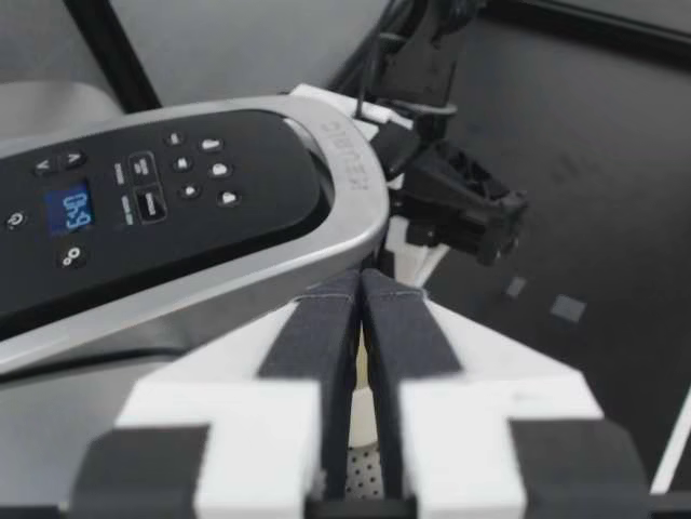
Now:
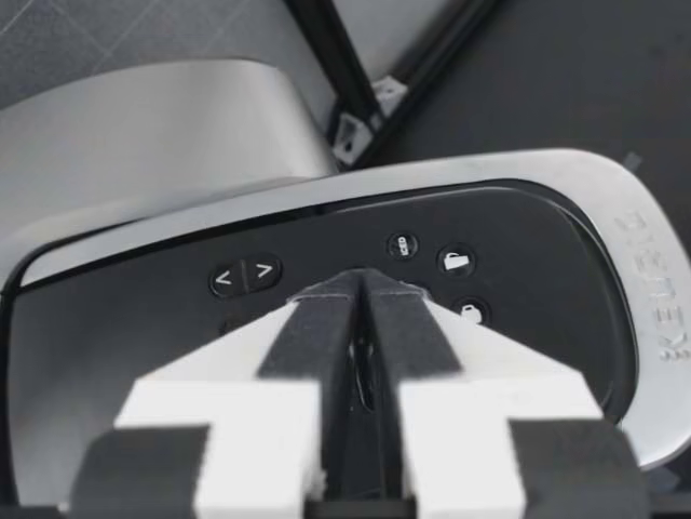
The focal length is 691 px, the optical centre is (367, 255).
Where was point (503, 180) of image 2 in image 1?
[247, 110]
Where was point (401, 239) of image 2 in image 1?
[173, 137]
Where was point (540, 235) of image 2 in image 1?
[269, 131]
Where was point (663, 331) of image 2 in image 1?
[351, 176]
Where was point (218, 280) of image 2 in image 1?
[40, 167]
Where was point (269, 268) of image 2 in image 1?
[77, 156]
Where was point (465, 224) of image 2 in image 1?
[219, 127]
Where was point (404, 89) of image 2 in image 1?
hidden
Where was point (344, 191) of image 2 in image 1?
[137, 120]
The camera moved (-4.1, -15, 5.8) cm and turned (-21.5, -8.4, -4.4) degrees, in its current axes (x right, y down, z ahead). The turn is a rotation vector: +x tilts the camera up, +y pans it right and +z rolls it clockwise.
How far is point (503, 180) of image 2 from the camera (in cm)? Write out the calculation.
In image 1: (247, 110)
Lens distortion: small
Without the rotation = (247, 110) rotated by (21.5, 8.4, 4.4) degrees = (363, -202)
Disparity in y = -202 - 180 = -382 px
Pixels from centre = -202 - 255 = -457 px
Depth = (focal length · move down - pixels from centre · move ahead) / disparity = (691 · (-15) - (-457) · 5.8) / (-382) = (-10365 - (-2650.6)) / (-382) = -7714.4 / (-382) = 20.2 cm
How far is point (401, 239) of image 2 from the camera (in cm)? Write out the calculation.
In image 1: (173, 137)
Lens distortion: small
Without the rotation = (173, 137) rotated by (21.5, 8.4, 4.4) degrees = (280, -168)
Disparity in y = -168 - 239 = -407 px
Pixels from centre = -168 - 255 = -423 px
Depth = (focal length · move down - pixels from centre · move ahead) / disparity = (691 · (-15) - (-423) · 5.8) / (-407) = (-10365 - (-2453.4)) / (-407) = -7911.6 / (-407) = 19.4 cm
